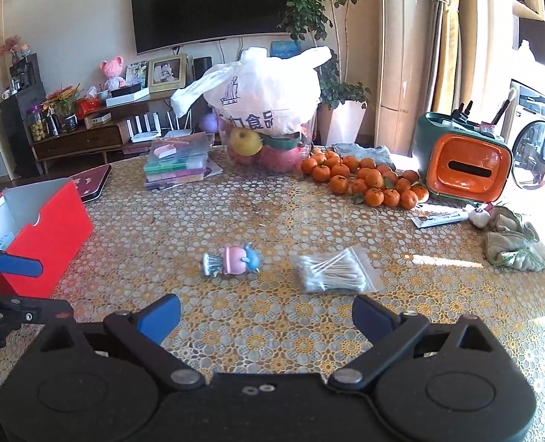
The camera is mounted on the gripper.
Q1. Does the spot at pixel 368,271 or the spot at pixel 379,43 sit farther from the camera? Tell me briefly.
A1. The spot at pixel 379,43 is more distant.

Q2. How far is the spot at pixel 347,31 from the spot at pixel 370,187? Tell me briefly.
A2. Around 1.430 meters, point to point.

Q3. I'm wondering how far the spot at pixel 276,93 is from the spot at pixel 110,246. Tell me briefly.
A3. About 0.381 meters apart.

